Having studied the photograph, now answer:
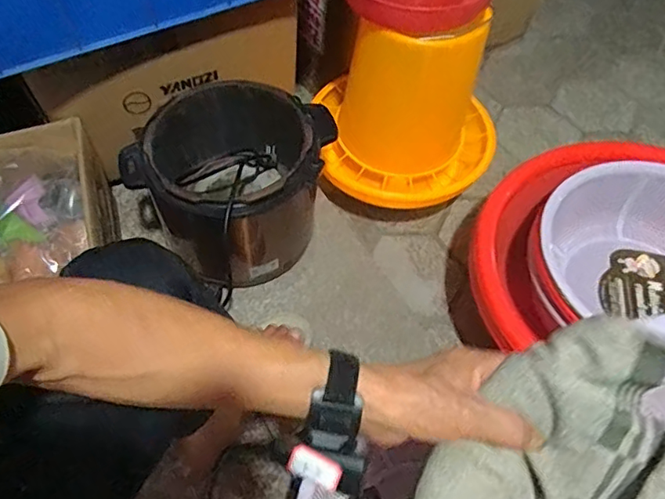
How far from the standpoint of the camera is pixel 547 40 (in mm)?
1379

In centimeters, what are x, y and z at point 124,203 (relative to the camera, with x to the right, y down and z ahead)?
(-43.1, -9.6, 105.3)

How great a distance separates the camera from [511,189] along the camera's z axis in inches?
34.82

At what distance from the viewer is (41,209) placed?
32.23 inches

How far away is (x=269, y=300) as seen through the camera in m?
0.918

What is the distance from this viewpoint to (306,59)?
1.179 meters

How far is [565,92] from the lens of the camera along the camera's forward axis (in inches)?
50.60

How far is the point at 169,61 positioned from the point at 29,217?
0.345m

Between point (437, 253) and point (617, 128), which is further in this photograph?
point (617, 128)

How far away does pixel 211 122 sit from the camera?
0.872 meters

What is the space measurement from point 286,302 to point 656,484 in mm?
608

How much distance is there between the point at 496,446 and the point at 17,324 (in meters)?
0.347

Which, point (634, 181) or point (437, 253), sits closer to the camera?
point (634, 181)

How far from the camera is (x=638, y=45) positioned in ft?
4.619

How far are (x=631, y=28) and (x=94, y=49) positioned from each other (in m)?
1.334

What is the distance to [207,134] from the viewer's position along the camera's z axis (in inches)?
35.22

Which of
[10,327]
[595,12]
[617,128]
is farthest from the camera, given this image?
[595,12]

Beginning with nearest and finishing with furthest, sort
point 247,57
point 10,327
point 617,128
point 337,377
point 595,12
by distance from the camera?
point 10,327, point 337,377, point 247,57, point 617,128, point 595,12

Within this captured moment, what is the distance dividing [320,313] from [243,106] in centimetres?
37.4

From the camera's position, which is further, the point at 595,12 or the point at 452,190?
the point at 595,12

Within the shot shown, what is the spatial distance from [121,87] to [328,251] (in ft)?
1.501

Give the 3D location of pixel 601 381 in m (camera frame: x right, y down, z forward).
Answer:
(0.185, 0.092, 0.410)

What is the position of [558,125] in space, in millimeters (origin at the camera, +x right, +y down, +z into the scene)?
(480, -270, 1224)
